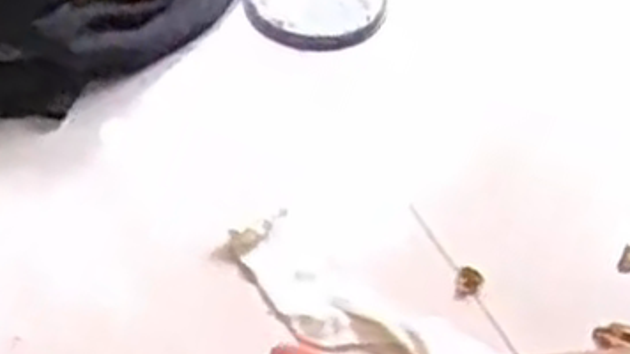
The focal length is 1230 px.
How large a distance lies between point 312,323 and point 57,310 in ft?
0.673

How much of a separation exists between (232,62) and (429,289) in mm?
315

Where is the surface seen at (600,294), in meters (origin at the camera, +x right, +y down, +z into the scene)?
(0.245, 0.102, 1.088)

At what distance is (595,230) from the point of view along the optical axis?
3.809 ft

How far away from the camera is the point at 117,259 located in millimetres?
1009

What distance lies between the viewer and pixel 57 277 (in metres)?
0.993

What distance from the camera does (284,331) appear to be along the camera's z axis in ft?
3.161

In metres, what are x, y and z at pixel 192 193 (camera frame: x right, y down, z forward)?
(-0.106, 0.014, 1.059)

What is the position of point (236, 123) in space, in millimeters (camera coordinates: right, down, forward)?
(-72, -49, 1124)

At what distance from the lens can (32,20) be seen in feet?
3.535

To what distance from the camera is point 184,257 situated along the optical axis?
1.013 meters

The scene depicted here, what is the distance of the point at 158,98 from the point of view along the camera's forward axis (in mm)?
1132

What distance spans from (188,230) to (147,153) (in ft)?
0.313

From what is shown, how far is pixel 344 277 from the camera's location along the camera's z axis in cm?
100.8

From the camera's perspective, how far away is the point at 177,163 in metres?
1.080

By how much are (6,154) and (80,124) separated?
0.077 m

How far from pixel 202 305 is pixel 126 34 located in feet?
0.985
